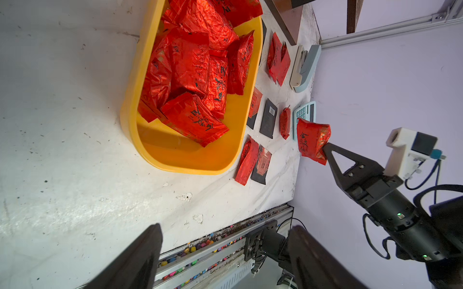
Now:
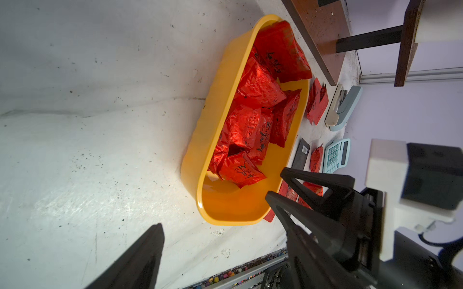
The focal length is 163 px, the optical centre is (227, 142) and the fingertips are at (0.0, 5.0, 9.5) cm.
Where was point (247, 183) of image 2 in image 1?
[210, 140]
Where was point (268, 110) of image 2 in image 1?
[221, 53]
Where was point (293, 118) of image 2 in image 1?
[249, 63]
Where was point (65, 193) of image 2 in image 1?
out of view
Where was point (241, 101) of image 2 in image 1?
[185, 37]
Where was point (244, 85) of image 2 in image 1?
[185, 16]
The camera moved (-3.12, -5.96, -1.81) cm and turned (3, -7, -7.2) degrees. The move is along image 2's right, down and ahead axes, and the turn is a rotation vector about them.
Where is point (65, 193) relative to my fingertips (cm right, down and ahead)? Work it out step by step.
Match in image 1: out of view, so can't triangulate
Depth by eye: about 14.5 cm
Right of the camera: about -14.5 cm
Down from the camera: about 4.3 cm
From the fingertips = (right, down, depth) - fingertips = (-14.5, 4.3, 14.5) - (0.0, 5.0, 9.5) = (-14.5, -0.7, 5.0) cm
Between the fingers? no
